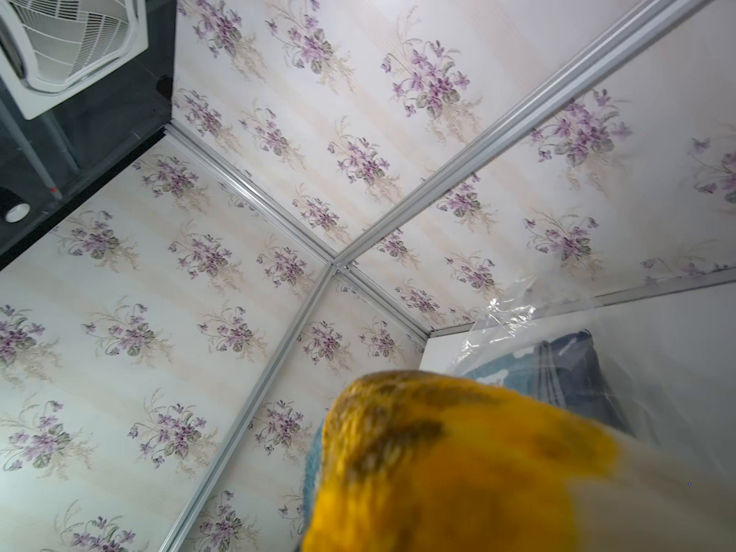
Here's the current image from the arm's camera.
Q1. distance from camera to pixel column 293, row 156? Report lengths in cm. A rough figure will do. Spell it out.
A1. Seventy-three centimetres.

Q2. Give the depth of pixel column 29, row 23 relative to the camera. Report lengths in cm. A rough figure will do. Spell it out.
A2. One hundred thirty-nine centimetres.

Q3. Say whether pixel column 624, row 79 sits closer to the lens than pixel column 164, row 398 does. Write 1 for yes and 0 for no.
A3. 1

